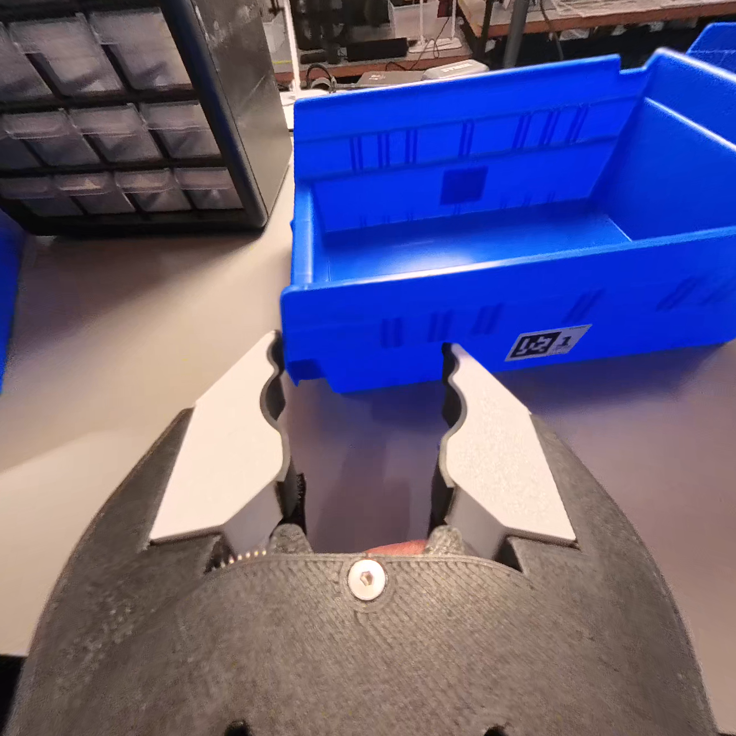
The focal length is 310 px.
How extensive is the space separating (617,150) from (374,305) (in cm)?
29.0

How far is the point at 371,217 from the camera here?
28.7cm

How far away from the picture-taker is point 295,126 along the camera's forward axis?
0.758 ft

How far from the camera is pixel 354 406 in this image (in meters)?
0.200

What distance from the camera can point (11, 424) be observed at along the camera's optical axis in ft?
0.696

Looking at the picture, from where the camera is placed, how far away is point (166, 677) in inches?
1.59

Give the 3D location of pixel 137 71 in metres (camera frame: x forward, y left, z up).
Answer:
(0.225, 0.168, 0.216)

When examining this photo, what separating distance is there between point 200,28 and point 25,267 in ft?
0.957

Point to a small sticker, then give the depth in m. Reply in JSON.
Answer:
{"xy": [545, 344], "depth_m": 0.166}

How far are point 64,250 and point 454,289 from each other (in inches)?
16.64

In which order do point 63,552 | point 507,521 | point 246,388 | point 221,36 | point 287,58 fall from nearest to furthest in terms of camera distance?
point 507,521 → point 246,388 → point 63,552 → point 221,36 → point 287,58

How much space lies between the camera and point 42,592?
0.508 feet

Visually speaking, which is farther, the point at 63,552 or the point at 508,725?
the point at 63,552

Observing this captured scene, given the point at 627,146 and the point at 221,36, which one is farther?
the point at 627,146

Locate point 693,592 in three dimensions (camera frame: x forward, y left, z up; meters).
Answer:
(0.136, -0.143, -0.099)

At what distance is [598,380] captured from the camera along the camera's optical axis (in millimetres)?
197

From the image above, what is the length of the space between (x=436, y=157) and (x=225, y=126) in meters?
0.169

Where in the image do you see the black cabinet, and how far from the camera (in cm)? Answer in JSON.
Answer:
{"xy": [111, 131], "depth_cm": 25.3}

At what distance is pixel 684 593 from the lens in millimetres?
136
